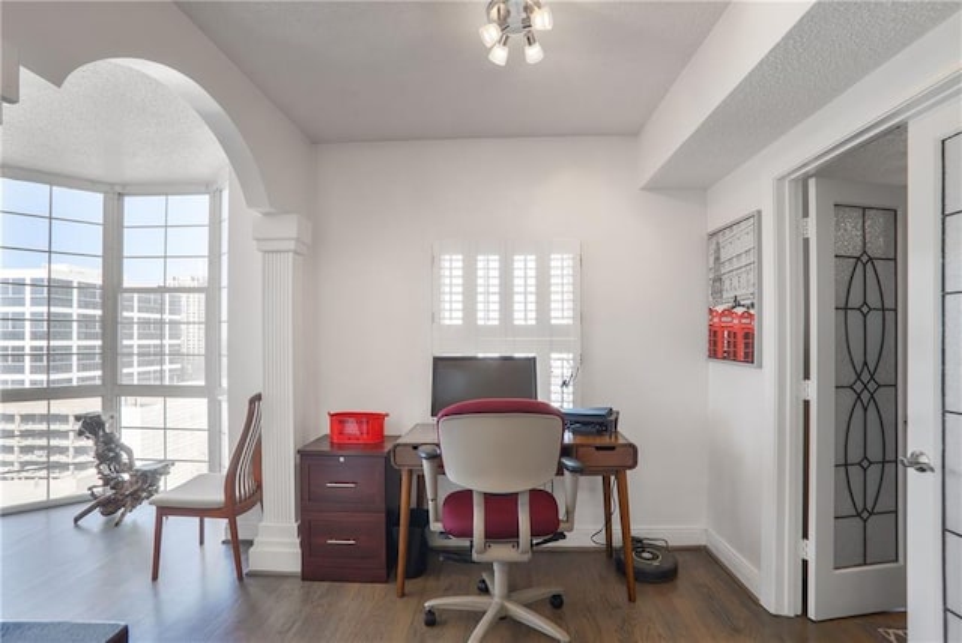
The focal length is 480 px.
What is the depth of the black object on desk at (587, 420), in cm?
269.5
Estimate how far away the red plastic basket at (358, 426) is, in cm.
290.2
